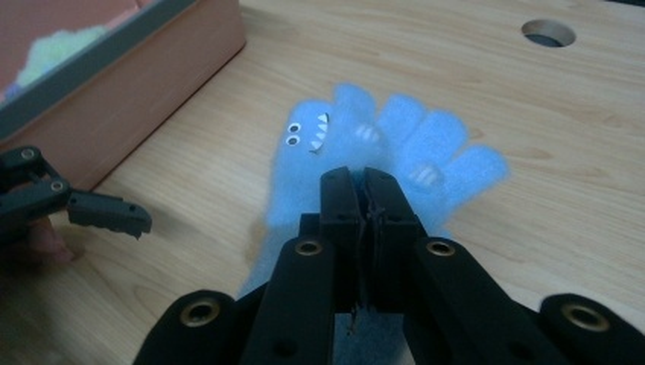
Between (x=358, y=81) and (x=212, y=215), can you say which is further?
(x=358, y=81)

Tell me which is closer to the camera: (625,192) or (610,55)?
(625,192)

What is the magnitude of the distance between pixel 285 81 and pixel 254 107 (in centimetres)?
4.2

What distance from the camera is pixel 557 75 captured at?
0.298 m

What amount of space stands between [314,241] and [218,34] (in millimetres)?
287

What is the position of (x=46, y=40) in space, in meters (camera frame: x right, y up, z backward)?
(-0.233, 0.120, -0.278)

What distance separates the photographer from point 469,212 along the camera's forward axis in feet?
0.739

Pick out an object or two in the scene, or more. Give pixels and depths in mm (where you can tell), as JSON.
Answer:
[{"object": "blue glove", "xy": [358, 152]}, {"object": "worktop", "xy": [533, 251], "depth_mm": 207}]

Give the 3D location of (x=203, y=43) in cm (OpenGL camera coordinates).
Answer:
(-10.4, 12.2, -28.8)

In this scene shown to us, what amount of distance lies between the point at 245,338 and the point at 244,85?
0.285 metres

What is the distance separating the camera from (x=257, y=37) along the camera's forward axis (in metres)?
0.356

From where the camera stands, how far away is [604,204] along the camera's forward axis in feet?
0.731

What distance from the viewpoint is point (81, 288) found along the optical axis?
8.27 inches

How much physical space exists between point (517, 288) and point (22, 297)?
0.307m

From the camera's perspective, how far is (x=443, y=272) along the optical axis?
0.062 m

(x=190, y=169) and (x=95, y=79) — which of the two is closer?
(x=95, y=79)

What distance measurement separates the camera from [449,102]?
0.285 meters

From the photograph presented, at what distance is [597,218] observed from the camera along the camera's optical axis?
218mm
